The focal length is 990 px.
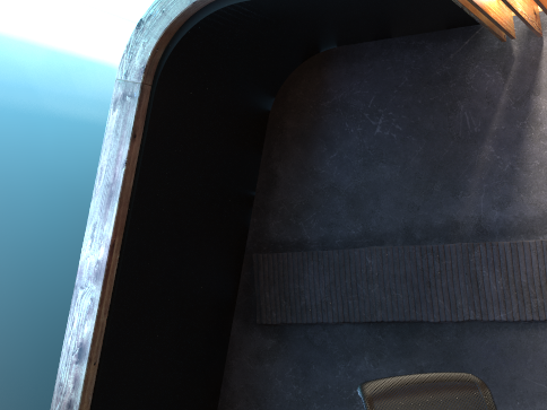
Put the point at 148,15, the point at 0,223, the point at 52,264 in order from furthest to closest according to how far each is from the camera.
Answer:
the point at 52,264 > the point at 0,223 > the point at 148,15

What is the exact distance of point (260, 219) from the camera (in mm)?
6905

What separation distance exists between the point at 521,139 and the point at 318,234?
1432mm

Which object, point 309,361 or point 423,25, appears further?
point 309,361

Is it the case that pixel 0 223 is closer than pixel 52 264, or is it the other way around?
pixel 0 223

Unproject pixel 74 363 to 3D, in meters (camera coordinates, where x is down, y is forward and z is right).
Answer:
(0.84, 5.50, -1.07)

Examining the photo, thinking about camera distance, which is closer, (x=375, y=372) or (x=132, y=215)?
(x=132, y=215)

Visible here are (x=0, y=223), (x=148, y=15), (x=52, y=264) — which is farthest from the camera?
(x=52, y=264)

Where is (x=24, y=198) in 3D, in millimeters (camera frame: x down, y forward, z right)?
(-28, 6283, -1573)

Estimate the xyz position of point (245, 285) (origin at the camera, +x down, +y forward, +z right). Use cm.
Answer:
(52, 693, -19)

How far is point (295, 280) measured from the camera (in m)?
6.76

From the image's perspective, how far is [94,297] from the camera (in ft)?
17.9

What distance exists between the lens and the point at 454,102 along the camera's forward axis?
6387mm

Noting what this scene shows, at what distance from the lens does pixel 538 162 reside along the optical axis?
618 cm

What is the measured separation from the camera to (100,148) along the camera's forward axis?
711cm

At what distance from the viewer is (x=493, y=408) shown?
3954 mm

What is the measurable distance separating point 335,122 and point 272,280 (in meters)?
1.12

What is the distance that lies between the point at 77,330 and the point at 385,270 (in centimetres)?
204

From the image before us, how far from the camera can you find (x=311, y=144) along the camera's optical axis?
677cm

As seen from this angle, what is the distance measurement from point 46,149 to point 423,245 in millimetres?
2476

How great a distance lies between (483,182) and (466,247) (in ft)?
1.33

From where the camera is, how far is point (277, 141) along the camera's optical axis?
6874mm

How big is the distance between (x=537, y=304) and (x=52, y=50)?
3.42m
